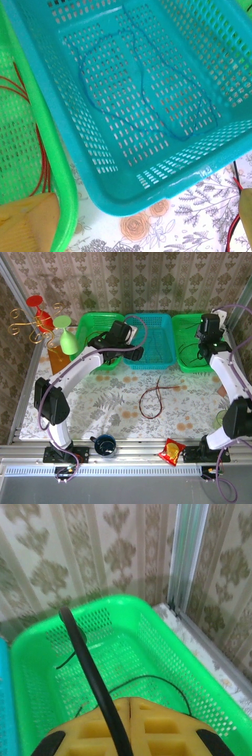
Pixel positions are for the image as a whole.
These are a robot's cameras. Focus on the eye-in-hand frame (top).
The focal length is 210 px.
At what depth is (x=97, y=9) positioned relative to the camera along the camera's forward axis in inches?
14.47

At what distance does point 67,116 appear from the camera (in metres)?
0.22

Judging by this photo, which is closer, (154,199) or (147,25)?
(154,199)

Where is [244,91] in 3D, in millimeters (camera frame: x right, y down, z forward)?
(169, -49, 276)

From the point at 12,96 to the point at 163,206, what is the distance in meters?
0.29

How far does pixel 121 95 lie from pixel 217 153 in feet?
0.60

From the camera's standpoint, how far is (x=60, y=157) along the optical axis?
0.697 feet

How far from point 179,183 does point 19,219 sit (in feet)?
0.50

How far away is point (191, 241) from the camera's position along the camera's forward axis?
0.27 m

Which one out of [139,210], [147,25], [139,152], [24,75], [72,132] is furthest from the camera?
[147,25]

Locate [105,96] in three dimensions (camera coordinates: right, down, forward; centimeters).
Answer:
(-3.3, -4.7, 33.2)

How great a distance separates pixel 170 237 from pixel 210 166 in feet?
0.45

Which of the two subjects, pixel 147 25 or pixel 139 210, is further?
pixel 147 25

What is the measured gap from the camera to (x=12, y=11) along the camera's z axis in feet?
0.84

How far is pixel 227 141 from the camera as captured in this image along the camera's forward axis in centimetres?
21.8

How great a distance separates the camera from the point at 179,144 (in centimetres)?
30.6

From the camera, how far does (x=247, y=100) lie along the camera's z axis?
276 millimetres
